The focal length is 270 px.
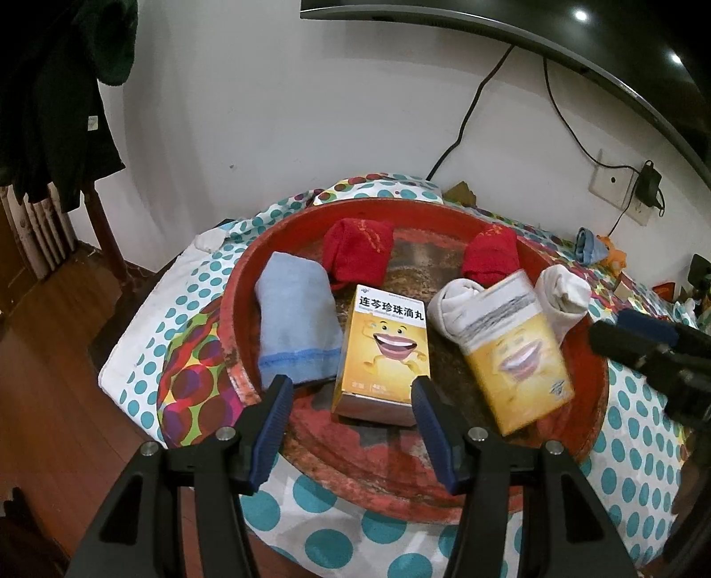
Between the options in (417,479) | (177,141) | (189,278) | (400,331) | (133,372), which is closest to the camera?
(417,479)

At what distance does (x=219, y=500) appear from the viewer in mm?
47

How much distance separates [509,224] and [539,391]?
0.364 metres

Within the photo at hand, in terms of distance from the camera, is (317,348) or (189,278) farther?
(189,278)

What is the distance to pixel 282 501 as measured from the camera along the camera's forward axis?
119 mm

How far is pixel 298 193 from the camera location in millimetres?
547

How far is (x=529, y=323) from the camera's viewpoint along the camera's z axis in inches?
5.81

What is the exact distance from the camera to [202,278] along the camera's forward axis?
472mm

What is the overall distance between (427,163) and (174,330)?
0.512m

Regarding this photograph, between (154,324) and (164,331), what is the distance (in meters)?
0.031

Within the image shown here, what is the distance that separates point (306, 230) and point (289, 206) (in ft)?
0.906

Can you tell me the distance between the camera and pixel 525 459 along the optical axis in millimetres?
61

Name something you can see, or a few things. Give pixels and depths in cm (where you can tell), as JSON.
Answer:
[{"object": "socket plate", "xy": [613, 181]}, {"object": "folded light-blue cloth", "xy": [297, 324], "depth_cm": 16.7}, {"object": "round red tray", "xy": [591, 383]}, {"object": "white sock", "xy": [453, 307], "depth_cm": 18.5}, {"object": "black cable", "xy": [470, 110]}]

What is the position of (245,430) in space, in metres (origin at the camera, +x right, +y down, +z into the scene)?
(-0.033, 0.039, 0.076)

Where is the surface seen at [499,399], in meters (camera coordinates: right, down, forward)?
(0.092, 0.058, 0.145)

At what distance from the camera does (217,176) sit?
22.86 inches

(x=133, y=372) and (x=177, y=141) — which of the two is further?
(x=177, y=141)

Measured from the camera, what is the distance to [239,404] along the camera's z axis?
158 mm
